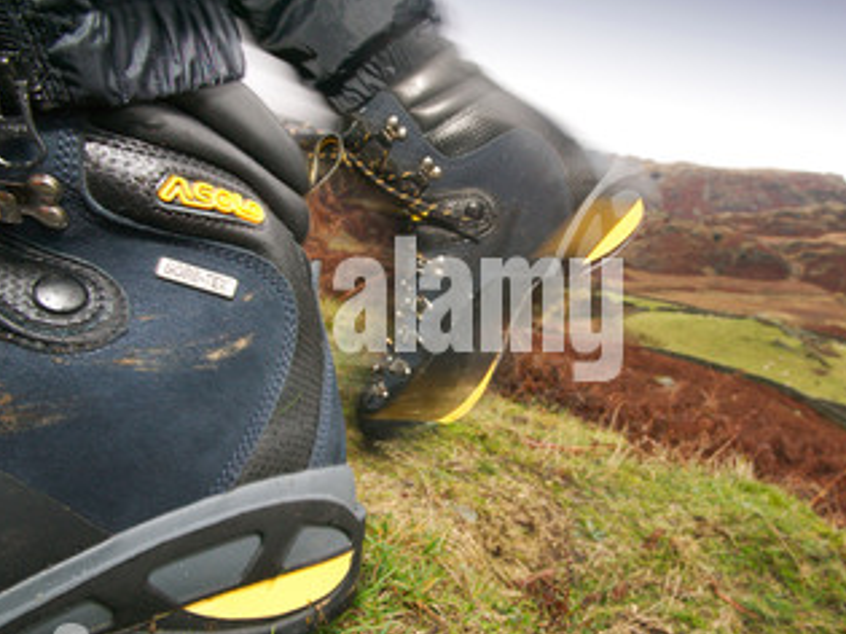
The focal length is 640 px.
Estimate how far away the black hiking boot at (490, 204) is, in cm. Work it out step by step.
Endpoints: (599, 163), (358, 424)
Physical size ≈ 18.3 cm
Size in pixels = √((599 - 358)² + (424 - 163)²) = 355 px
Distance = focal length · physical size / size in pixels = 640 · 18.3 / 355 = 33.0 cm
